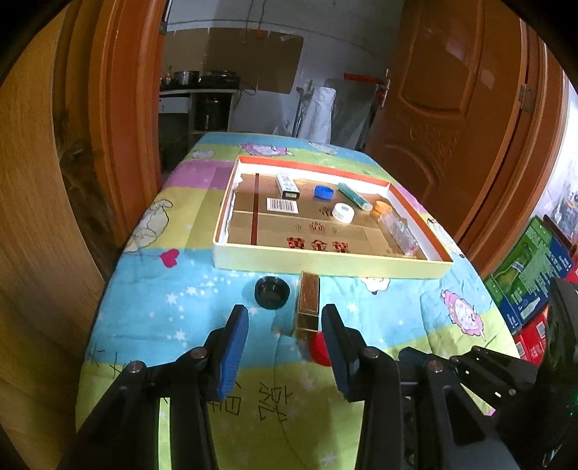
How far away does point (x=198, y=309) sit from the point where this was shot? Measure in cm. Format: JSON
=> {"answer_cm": 16.9}
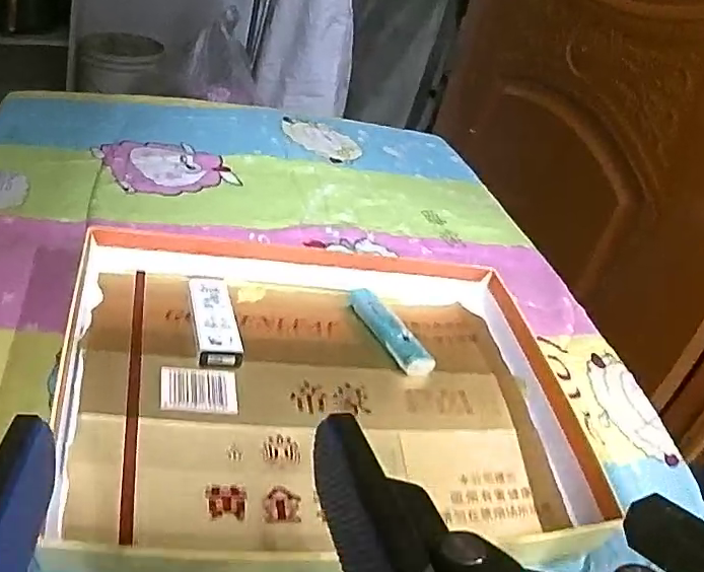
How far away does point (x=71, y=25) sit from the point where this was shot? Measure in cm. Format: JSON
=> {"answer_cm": 152.0}
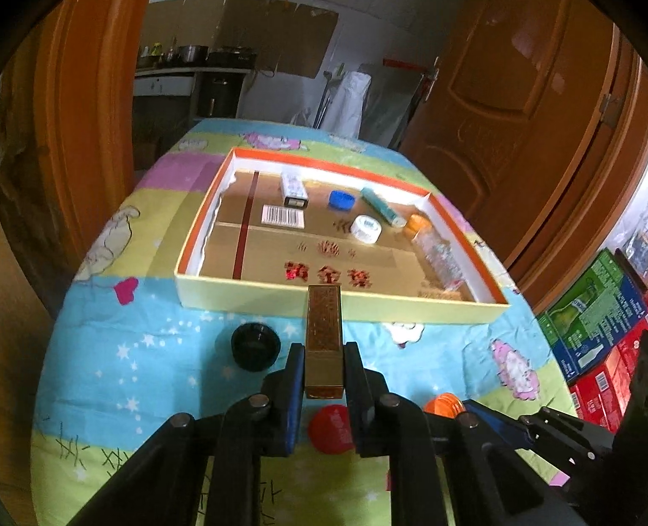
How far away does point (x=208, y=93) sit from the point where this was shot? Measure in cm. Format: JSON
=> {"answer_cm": 130.9}
